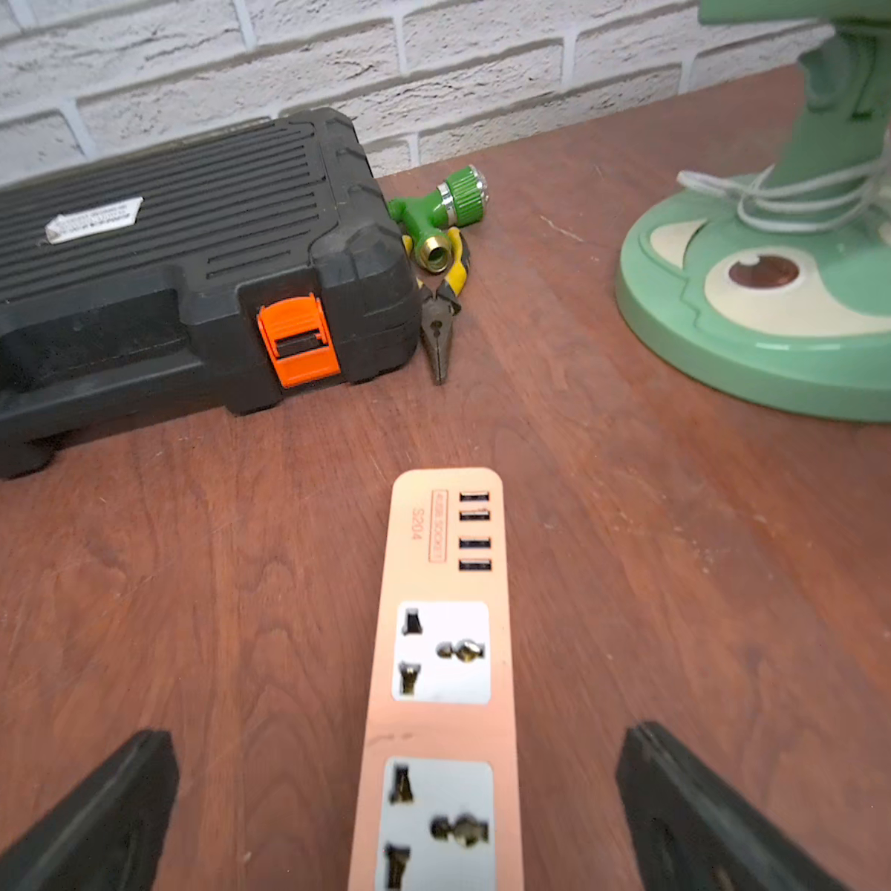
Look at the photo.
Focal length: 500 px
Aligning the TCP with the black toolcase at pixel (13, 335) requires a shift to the left.
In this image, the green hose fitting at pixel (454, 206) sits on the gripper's right.
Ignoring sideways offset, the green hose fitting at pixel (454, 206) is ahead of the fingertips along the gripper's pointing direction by 38 cm.
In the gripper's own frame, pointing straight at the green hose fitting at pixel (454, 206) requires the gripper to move up.
